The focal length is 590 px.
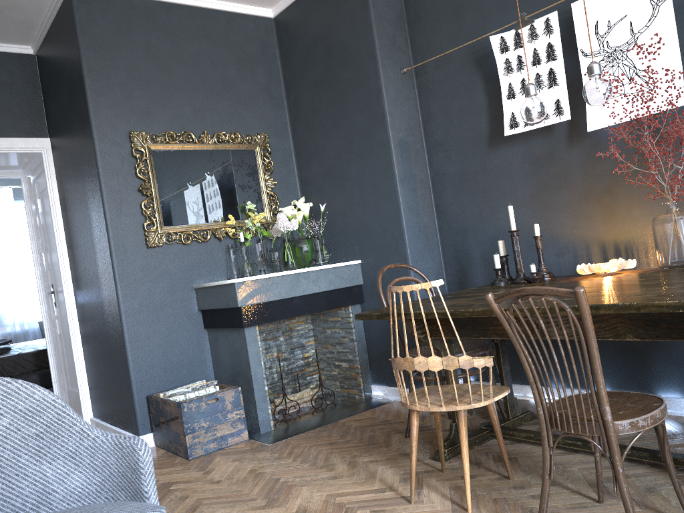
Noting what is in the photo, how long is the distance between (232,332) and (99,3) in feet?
7.54

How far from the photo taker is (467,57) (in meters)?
3.59

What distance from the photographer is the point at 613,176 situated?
9.77ft

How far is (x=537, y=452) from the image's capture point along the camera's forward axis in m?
2.64

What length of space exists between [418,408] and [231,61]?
10.3 feet

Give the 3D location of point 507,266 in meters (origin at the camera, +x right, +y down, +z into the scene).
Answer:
(0.90, 0.00, 3.22)

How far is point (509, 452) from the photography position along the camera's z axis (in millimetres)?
2691

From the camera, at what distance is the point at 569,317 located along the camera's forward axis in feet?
5.31

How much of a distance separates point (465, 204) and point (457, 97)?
66 cm

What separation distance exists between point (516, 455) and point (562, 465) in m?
0.24

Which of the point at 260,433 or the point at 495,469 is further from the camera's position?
the point at 260,433

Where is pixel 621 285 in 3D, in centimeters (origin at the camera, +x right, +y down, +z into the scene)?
(105, 7, 222)

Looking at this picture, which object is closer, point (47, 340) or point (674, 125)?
point (674, 125)

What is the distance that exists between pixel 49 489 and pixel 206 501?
1.12 m

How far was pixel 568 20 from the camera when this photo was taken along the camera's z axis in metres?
3.06

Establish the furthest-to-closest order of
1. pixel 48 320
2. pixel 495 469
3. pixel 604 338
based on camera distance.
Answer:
pixel 48 320 > pixel 495 469 > pixel 604 338

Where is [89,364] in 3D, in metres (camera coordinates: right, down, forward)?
(-1.91, 0.75, 4.50)

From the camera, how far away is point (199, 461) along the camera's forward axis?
129 inches

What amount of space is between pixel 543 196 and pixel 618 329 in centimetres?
144

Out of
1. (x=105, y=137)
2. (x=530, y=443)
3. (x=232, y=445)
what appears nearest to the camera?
(x=530, y=443)

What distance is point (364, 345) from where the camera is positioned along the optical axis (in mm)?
4189

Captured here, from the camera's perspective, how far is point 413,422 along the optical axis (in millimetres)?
2339

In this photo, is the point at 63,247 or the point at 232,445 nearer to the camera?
the point at 232,445
